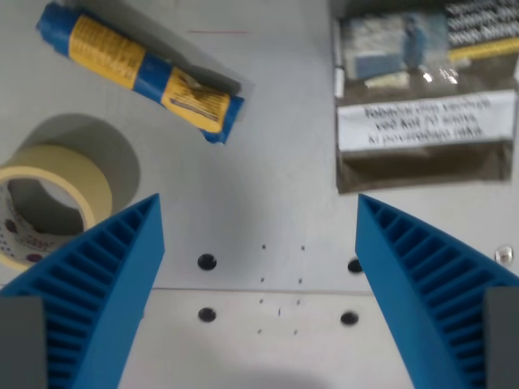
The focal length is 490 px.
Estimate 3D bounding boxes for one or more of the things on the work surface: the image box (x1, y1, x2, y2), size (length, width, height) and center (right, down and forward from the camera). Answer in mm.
1. blue and yellow tube: [37, 3, 243, 143]; [148, 35, 34]; [-84, -91, 366] mm

